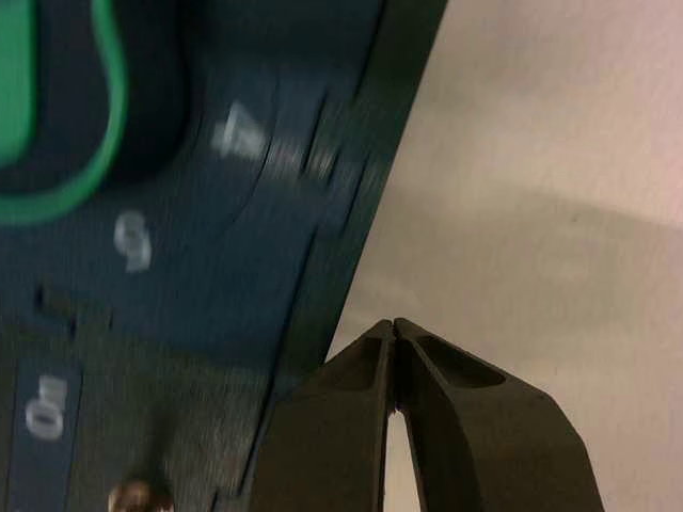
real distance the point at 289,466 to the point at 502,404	0.04 m.
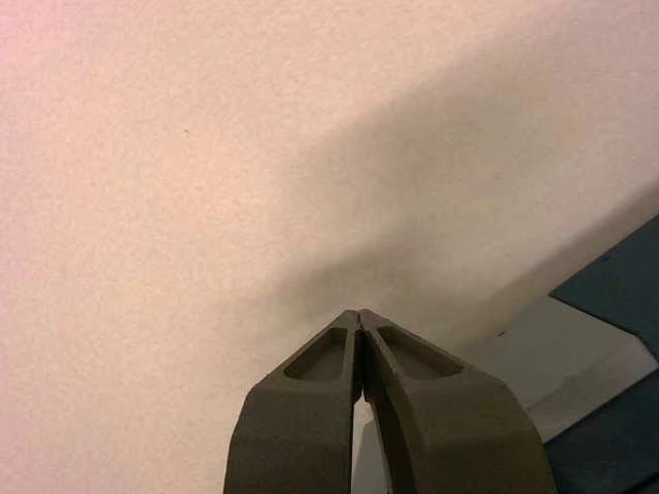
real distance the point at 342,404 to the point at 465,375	0.03 m.
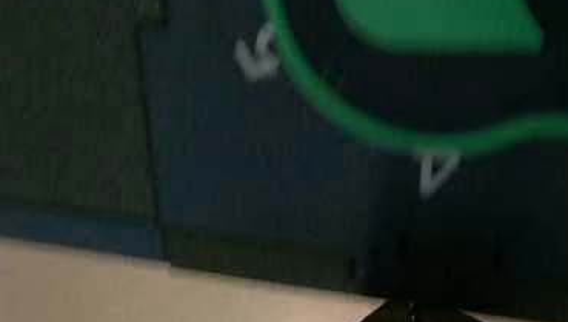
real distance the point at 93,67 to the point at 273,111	0.03 m.
